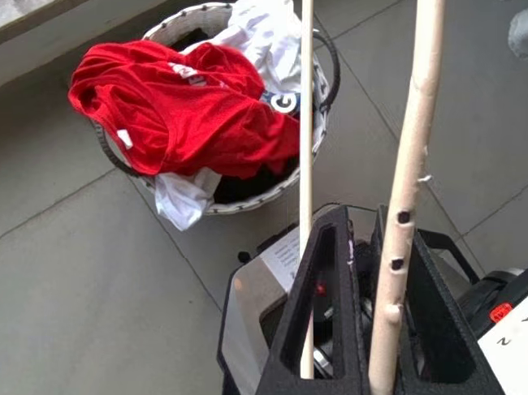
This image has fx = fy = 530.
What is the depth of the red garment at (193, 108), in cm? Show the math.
True span ≈ 31.9 cm
Opposite edges: (73, 105), (275, 111)
Apparent span = sqrt((275 - 73)^2 + (111 - 105)^2) = 202 px
Depth = focal length * true span / apparent span = 530 * 31.9 / 202 = 83.7 cm
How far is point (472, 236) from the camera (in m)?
1.412
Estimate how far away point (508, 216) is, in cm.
144.1
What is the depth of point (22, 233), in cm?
112.7
